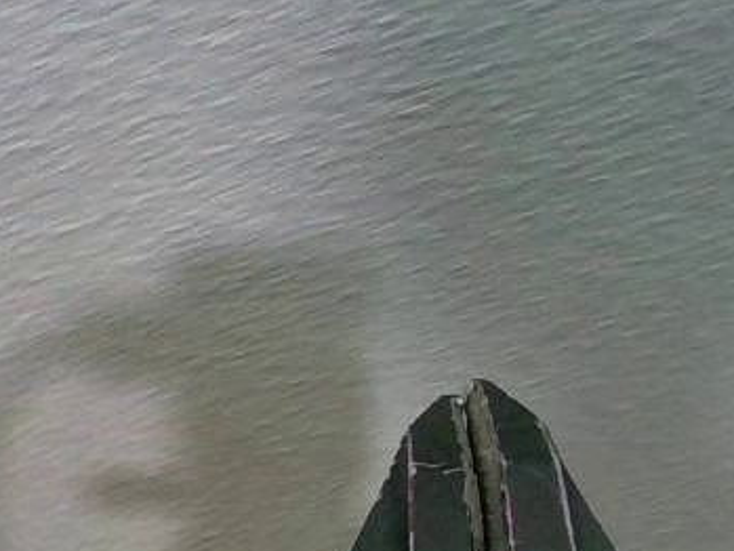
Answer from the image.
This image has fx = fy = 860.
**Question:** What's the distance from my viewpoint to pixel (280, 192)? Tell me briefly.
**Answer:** Looking through the camera, pixel (280, 192) is about 0.160 m away.

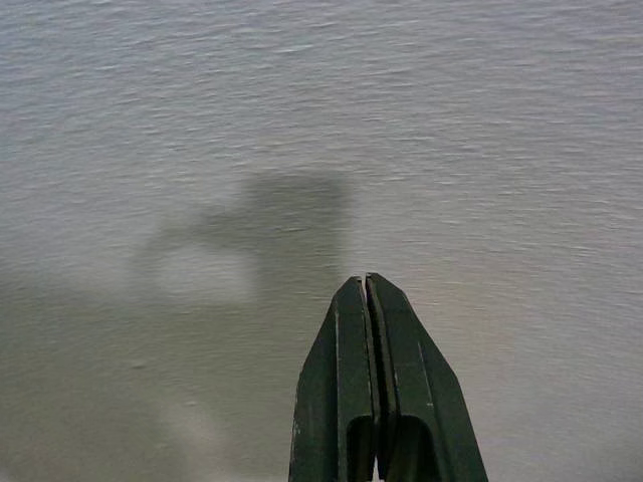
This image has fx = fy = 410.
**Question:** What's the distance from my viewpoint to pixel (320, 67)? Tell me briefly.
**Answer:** Looking through the camera, pixel (320, 67) is about 0.120 m away.

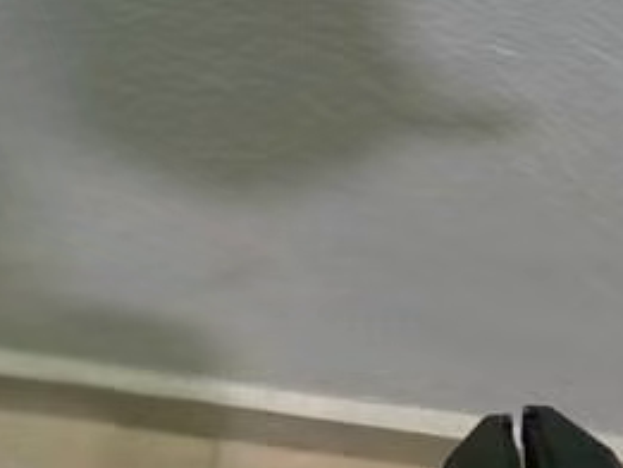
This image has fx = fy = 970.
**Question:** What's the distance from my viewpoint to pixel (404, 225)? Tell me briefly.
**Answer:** Looking through the camera, pixel (404, 225) is about 0.365 m away.

